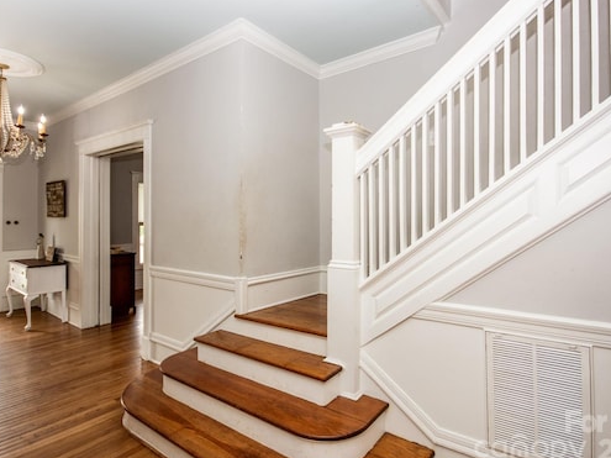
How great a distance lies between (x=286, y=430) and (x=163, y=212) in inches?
87.8

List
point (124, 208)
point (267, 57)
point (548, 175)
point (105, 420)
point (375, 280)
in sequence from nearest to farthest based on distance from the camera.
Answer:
point (548, 175), point (375, 280), point (105, 420), point (267, 57), point (124, 208)

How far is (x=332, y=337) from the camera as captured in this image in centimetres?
213

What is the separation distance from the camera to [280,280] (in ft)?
9.86

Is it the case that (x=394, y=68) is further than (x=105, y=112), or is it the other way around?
(x=105, y=112)

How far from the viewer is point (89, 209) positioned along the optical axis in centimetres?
421

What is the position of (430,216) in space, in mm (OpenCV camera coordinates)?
(962, -99, 2714)

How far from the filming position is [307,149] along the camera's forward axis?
3.30 m

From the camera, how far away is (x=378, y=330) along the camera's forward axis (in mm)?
2019

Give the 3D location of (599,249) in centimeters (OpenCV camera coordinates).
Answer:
(123, 9, 150)

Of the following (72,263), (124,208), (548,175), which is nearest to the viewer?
(548,175)

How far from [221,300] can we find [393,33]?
255 cm

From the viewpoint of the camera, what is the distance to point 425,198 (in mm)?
1803

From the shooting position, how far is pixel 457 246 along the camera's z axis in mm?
1790

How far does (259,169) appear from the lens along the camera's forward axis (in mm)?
2801

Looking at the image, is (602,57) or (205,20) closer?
(602,57)

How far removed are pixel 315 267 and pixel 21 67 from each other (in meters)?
3.39

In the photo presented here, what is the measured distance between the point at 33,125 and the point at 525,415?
21.6ft

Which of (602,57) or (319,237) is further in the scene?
(319,237)

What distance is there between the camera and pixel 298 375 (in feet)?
6.77

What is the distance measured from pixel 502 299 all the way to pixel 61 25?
11.4ft

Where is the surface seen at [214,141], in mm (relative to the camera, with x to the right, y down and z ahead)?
(-747, -717, 2795)

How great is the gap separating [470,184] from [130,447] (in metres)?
2.85
